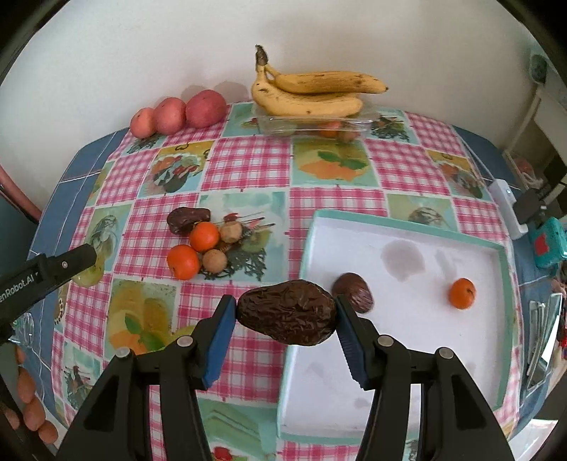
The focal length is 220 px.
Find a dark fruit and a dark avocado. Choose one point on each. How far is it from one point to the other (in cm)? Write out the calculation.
Dark fruit: at (354, 293), depth ≈ 18.9 cm
Dark avocado: at (286, 312), depth ≈ 10.1 cm
Difference in the image plane ≈ 6.6 cm
Depth difference = 18.9 - 10.1 = 8.8 cm
Straight-line distance = sqrt(difference in the image plane^2 + depth difference^2) = sqrt(6.6^2 + 8.8^2) = 11.0 cm
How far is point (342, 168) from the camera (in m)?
0.284
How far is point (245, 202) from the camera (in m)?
0.272
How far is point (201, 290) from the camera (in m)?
0.230
